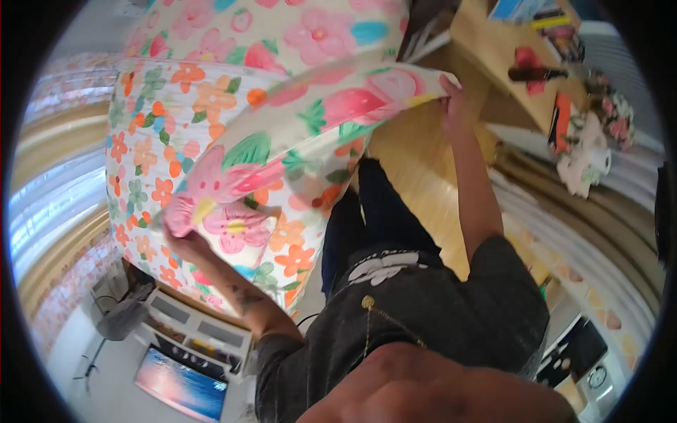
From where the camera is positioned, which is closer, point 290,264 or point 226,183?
point 226,183

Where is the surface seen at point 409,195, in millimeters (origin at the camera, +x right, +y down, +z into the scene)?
(438, -140, 1338)

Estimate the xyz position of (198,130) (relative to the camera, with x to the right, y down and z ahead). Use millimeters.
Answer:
(-572, -350, 684)

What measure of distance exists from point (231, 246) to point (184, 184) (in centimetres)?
43.9

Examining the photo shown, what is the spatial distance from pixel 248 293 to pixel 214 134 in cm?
63.3

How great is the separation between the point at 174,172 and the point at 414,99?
3.136 ft

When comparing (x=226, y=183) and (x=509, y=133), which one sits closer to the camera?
(x=226, y=183)

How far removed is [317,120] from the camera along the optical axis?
1.062 ft

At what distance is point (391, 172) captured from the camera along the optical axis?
1.287 m

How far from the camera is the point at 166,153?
69.9 cm

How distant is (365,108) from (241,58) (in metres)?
0.623

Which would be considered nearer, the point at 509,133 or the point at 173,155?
the point at 173,155

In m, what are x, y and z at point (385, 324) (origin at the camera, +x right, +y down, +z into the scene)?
(0.045, 0.109, 0.199)

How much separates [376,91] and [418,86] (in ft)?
0.246

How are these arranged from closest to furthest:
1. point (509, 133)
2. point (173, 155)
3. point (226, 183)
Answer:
point (226, 183), point (173, 155), point (509, 133)

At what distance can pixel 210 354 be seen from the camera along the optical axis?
1.435m

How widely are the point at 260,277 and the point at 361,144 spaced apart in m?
0.720

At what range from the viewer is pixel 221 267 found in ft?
1.248

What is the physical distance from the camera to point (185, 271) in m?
0.883

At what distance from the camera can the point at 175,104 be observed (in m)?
0.605

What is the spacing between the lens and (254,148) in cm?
32.9

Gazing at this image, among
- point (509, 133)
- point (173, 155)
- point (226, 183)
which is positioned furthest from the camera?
point (509, 133)

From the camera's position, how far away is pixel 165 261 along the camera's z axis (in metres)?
0.931
